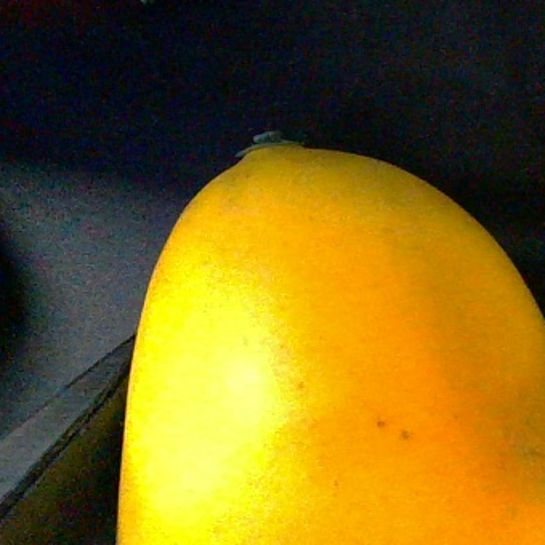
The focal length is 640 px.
* **distance, fingertips to the smooth all-yellow oblong mango located at (353,403):** 3 centimeters.
